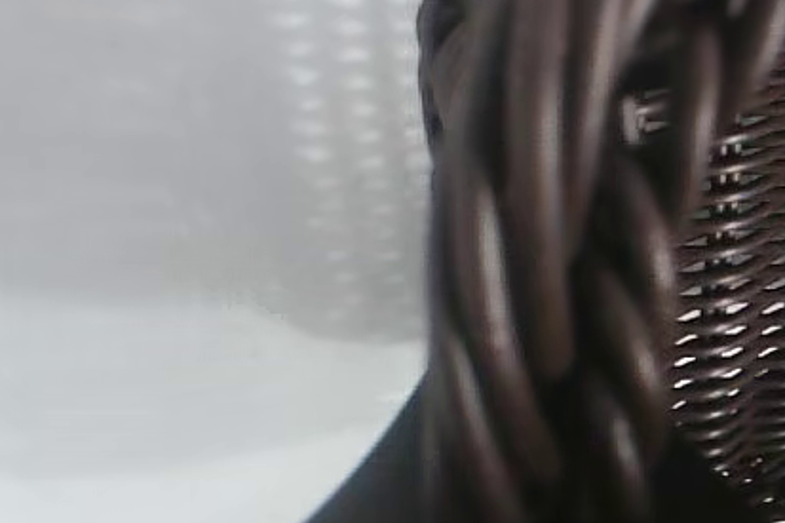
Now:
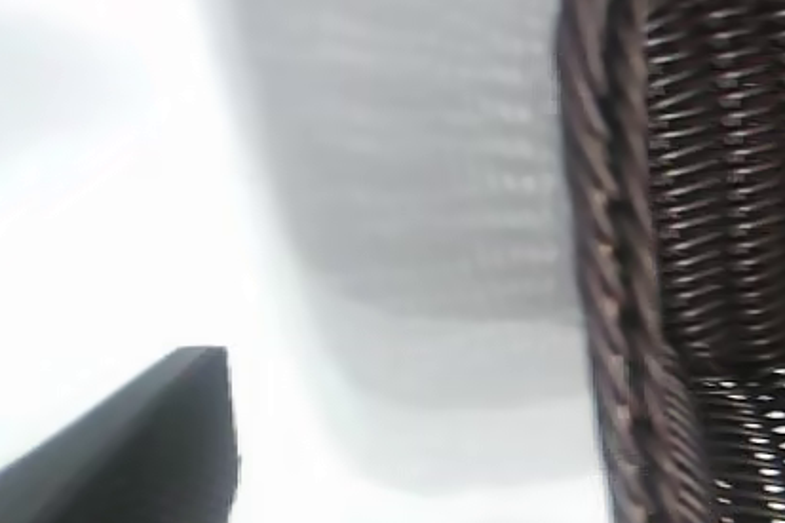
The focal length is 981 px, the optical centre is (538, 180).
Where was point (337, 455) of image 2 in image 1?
out of view
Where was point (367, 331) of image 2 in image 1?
out of view
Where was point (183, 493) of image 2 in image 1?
on the gripper
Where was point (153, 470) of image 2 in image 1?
on the gripper
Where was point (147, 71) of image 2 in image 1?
out of view
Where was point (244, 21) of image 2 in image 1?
out of view
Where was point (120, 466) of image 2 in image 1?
on the gripper
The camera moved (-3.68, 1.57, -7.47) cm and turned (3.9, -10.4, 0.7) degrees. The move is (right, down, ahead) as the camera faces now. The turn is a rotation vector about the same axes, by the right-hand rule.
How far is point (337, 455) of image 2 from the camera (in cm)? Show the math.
Same point in image 1: out of view, so can't triangulate
Depth by eye ≈ 30.6 cm
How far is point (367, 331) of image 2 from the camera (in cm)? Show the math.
Same point in image 1: out of view, so can't triangulate
Depth by eye ≈ 30.0 cm
